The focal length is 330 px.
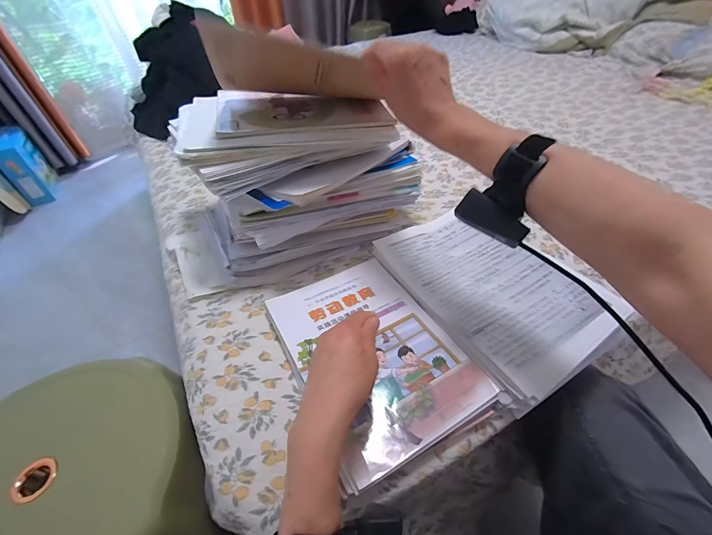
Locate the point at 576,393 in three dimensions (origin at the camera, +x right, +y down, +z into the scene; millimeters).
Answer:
(292, 168, 435)

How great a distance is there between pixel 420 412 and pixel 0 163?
2191mm

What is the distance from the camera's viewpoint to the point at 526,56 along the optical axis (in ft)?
4.754

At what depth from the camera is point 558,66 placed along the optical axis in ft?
4.161

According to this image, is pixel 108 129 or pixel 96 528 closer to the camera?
pixel 96 528

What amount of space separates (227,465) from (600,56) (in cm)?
175.7

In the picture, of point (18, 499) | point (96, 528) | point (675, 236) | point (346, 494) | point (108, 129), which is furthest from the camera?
point (108, 129)

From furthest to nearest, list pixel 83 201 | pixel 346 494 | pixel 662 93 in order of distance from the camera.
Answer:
1. pixel 83 201
2. pixel 662 93
3. pixel 346 494

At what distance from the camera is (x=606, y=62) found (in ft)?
4.060

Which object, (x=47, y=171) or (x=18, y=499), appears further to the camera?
(x=47, y=171)

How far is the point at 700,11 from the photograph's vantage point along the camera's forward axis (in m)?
1.113

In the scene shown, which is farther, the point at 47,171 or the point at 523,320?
the point at 47,171

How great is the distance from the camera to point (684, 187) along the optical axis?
675 mm

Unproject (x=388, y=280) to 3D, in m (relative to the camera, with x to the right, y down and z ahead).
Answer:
(0.050, 0.020, 0.496)

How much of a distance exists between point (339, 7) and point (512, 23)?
4.208ft

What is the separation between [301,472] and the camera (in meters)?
0.241

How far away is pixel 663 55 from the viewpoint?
1.100 m

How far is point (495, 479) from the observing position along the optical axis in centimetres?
48.6

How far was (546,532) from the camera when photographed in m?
0.436

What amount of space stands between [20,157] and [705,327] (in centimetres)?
234.7

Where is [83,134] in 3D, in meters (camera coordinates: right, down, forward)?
(-1.648, -0.806, 1.981)

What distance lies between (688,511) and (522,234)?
0.356 m

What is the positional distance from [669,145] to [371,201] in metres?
0.816
